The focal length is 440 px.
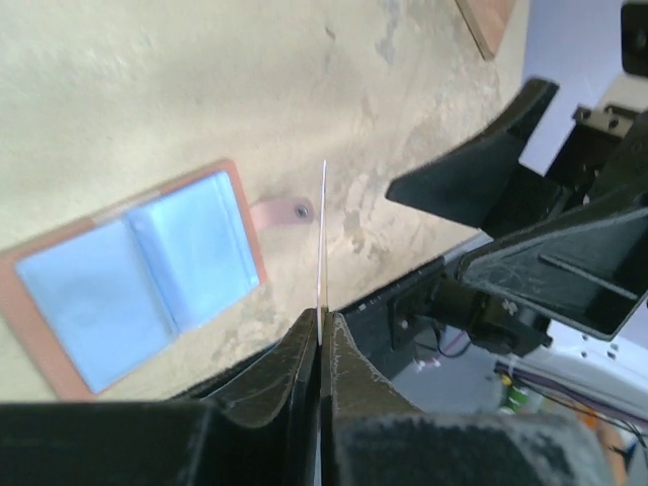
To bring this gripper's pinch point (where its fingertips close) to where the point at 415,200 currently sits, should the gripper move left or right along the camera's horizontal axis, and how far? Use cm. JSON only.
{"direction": "right", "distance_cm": 5.6}

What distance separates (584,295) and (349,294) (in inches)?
10.84

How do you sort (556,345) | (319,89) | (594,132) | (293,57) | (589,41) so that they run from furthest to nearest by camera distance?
(589,41) → (556,345) → (319,89) → (293,57) → (594,132)

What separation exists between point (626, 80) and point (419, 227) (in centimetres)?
30.9

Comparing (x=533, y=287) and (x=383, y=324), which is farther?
(x=383, y=324)

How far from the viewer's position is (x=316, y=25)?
1.134 ft

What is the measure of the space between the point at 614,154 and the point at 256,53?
237 mm

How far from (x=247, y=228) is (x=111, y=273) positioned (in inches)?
3.99

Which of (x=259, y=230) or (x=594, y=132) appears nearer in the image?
(x=594, y=132)

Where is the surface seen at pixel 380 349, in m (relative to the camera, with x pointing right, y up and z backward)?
(0.067, -0.126, -0.510)

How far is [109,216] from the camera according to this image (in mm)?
264

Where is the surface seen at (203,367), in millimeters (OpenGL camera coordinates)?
(-93, -95, -338)

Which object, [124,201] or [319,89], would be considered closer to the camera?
[124,201]

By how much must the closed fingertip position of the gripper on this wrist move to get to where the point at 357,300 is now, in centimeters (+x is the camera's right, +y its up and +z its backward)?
(3.7, -3.6, -31.8)

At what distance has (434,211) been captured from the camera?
270 millimetres

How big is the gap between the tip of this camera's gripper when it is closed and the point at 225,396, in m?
0.074

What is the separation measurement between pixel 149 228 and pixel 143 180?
29mm

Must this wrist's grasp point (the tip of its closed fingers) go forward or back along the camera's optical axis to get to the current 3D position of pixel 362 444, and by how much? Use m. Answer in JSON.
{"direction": "back", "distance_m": 0.117}

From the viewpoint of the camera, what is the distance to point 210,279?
1.029 feet

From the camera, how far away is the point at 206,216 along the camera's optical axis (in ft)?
0.996

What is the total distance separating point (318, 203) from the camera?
0.390 metres

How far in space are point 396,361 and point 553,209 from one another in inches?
13.72

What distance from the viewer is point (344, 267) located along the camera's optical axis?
43.8cm

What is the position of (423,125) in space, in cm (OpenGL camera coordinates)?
(11.3, 13.3, -48.6)

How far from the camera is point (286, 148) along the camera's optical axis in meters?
0.350

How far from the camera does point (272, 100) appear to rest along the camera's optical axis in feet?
1.084

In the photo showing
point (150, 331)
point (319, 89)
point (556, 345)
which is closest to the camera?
point (150, 331)
